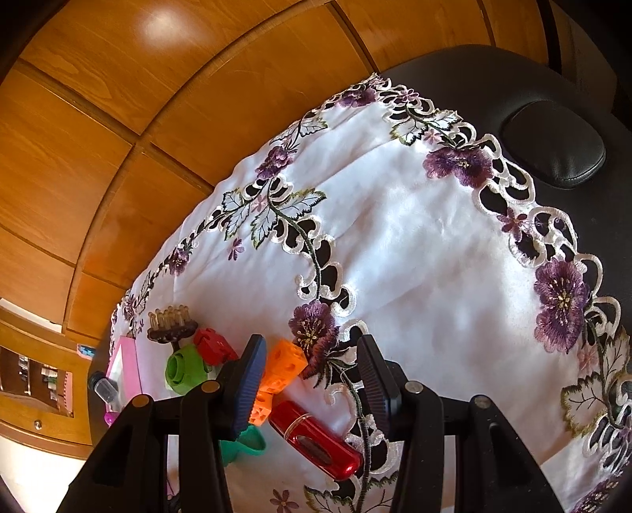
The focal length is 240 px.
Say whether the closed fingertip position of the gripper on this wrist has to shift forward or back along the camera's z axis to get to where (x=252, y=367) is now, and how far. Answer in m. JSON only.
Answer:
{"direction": "back", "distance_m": 0.036}

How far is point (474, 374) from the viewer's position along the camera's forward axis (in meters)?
0.111

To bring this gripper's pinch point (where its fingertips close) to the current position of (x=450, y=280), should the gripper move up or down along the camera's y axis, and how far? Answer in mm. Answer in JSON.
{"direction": "up", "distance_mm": 34}

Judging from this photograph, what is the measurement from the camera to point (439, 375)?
0.123 metres

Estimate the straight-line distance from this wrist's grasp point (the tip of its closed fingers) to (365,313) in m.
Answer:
0.053

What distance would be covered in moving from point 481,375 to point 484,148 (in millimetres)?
182

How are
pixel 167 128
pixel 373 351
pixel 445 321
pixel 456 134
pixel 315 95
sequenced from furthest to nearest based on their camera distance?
pixel 315 95
pixel 167 128
pixel 456 134
pixel 445 321
pixel 373 351

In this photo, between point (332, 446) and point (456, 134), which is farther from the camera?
point (456, 134)

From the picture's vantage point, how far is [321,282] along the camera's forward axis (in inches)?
7.71

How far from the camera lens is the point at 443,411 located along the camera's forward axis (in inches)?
2.42

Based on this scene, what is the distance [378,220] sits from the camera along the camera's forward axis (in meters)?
0.186

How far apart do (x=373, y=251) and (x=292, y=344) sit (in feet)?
0.301

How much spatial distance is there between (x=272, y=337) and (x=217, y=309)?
9.0 centimetres

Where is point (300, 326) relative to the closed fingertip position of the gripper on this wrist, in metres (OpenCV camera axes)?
(-0.009, 0.004, 0.061)

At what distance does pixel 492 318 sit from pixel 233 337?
0.221 m

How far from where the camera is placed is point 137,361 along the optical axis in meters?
0.329

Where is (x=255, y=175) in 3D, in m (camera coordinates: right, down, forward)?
(-0.075, -0.138, 0.307)

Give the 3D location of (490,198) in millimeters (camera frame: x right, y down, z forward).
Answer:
(136, -58, 139)

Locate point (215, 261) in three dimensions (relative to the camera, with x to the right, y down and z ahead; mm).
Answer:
(-120, -18, 289)

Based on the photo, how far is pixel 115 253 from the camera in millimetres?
433

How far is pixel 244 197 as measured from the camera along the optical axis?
30.0 cm

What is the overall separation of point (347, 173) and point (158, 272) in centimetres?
36.3

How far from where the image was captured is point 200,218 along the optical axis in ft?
1.168

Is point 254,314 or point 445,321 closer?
point 445,321

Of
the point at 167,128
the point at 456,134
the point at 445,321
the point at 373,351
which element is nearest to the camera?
the point at 373,351

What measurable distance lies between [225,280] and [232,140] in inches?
10.30

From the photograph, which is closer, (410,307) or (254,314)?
(410,307)
